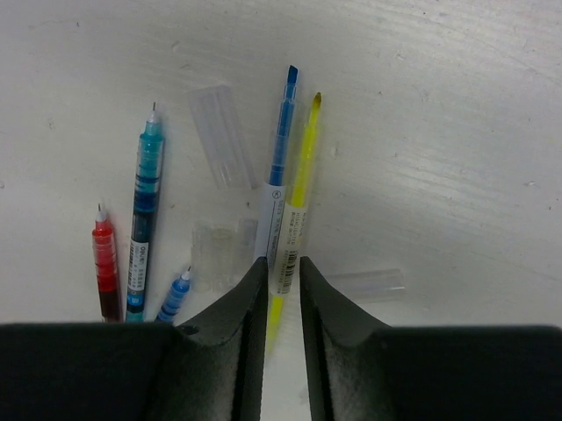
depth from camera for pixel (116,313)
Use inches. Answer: Close to 7.4 in.
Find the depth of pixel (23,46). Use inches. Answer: Approximately 5.3 in.
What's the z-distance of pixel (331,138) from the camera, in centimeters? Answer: About 13.7 cm from the camera.
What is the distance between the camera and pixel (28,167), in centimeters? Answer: 15.8 cm or so.
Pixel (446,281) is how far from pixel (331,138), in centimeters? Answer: About 8.7 cm.
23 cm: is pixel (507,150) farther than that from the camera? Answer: No.
